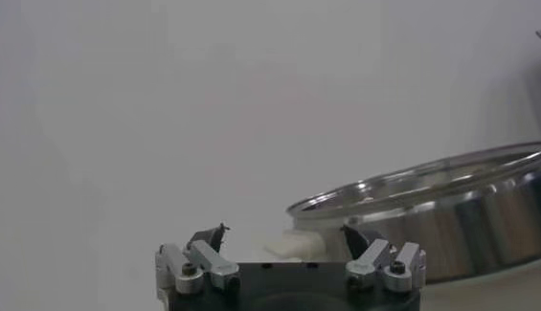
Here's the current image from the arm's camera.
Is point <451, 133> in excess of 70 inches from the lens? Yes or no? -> No
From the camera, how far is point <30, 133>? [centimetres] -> It's 52.6 centimetres away.
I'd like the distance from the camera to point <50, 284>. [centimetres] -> That's 50.6 centimetres.
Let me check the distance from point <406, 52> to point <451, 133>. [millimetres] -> It comes to 241 millimetres.
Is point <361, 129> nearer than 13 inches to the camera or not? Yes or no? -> No
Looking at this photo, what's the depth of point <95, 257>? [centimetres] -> Its depth is about 53.1 centimetres.
